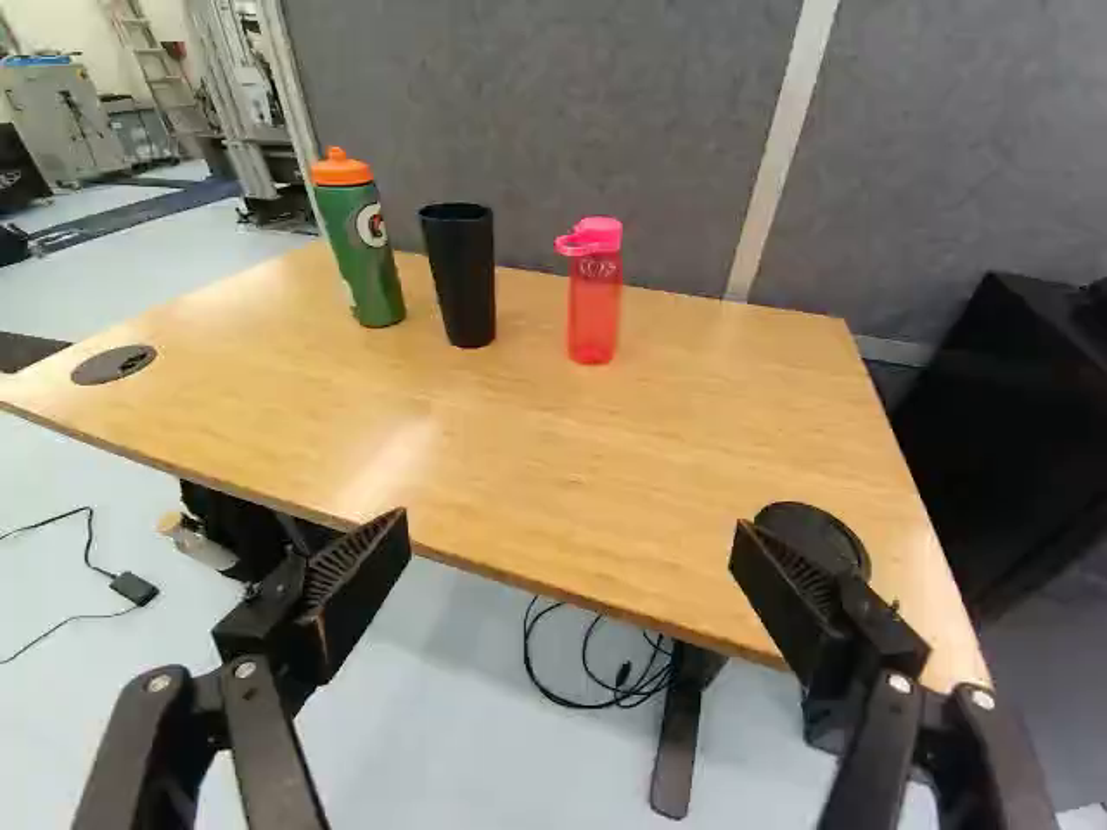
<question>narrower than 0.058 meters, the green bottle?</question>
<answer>no</answer>
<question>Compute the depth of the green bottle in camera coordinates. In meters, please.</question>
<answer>0.545</answer>
